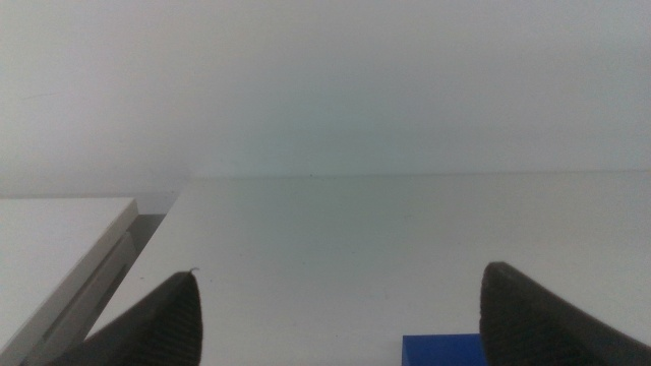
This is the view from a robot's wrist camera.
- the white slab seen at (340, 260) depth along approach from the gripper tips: 0.310 m
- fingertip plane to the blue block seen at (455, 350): 0.139 m
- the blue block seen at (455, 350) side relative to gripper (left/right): right
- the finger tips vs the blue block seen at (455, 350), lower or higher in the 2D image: higher
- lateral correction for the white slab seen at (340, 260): right
